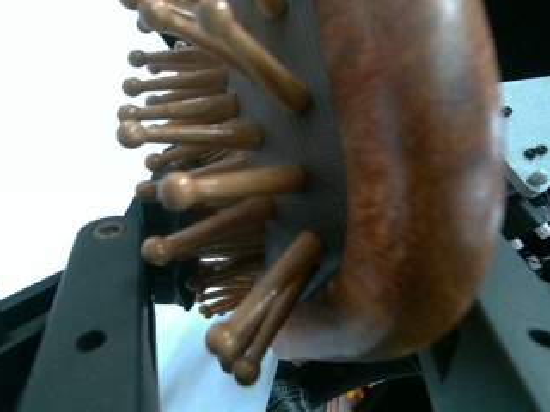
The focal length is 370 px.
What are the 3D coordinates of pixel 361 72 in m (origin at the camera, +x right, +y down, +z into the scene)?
(0.012, -0.018, 0.052)

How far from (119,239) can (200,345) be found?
9.00 inches

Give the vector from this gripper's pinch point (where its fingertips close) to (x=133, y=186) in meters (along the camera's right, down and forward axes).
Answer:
(-0.119, -0.013, 0.207)

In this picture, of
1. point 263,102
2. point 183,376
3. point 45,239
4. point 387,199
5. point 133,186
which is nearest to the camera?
point 387,199

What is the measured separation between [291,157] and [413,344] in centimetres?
4.0

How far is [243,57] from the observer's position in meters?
0.066

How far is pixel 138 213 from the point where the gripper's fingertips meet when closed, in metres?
0.035

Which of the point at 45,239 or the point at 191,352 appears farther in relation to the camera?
the point at 191,352

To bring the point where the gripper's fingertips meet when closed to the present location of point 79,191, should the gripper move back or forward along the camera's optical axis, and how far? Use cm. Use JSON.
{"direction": "forward", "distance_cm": 15.8}

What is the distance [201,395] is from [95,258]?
22.7cm

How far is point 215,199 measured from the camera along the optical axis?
0.069 m

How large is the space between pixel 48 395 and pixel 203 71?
79 millimetres

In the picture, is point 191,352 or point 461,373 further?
point 191,352

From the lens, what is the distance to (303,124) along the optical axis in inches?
2.74

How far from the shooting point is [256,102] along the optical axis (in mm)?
82

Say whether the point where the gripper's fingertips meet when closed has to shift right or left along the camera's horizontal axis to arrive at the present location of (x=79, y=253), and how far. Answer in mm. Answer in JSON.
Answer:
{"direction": "left", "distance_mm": 36}

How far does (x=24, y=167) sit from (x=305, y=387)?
31.2 centimetres

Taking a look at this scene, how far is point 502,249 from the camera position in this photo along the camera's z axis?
0.251 feet

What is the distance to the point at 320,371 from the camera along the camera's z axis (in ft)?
1.200

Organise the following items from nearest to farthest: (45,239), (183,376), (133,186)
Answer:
(45,239) → (183,376) → (133,186)

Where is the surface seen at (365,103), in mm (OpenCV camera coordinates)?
(12, -14, 52)

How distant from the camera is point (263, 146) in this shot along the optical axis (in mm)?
81

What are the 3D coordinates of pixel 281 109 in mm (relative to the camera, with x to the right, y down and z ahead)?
(1, -19, 74)

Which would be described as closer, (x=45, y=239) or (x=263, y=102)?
(x=263, y=102)

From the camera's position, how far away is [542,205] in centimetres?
17.4

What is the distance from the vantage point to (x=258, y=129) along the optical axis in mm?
81
